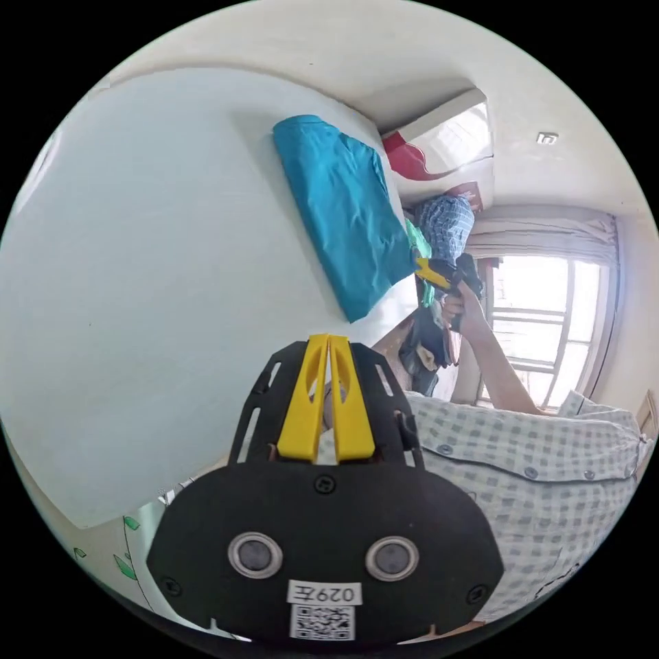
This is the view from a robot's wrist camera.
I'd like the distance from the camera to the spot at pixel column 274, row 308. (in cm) Approximately 23.9 cm.
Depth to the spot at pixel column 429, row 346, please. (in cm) That's 99.8 cm.
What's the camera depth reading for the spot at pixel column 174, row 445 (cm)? 15.6 cm from the camera.
